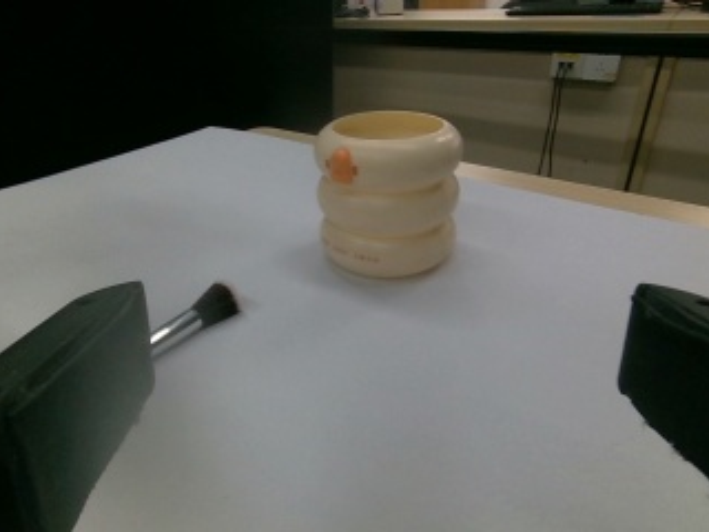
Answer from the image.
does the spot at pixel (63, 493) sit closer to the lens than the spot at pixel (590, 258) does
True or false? True.
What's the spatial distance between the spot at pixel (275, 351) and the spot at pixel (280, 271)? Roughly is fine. 9 centimeters.
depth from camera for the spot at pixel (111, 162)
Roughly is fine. 60 centimeters.
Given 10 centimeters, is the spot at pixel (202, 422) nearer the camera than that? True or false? False.
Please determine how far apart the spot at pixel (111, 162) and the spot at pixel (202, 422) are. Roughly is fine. 48 centimeters.
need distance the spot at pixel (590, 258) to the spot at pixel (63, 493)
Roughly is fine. 37 centimeters.
